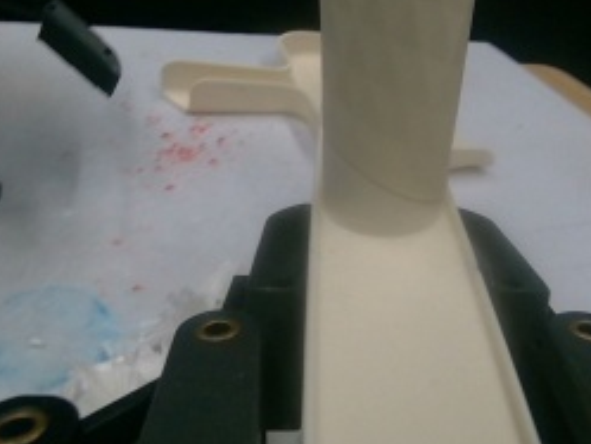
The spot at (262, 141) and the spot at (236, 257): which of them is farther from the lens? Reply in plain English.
I'd go with the spot at (262, 141).

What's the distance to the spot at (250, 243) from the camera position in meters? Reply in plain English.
About 0.236 m.

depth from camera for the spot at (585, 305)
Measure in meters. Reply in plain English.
Roughly 0.229 m from the viewpoint.

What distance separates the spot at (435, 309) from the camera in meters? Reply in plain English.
I'd say 0.078 m.

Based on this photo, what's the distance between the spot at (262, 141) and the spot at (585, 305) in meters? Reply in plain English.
They're about 0.193 m apart.

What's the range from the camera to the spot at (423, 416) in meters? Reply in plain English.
I'd say 0.063 m.

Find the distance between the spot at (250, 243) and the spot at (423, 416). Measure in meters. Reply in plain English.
roughly 0.177 m

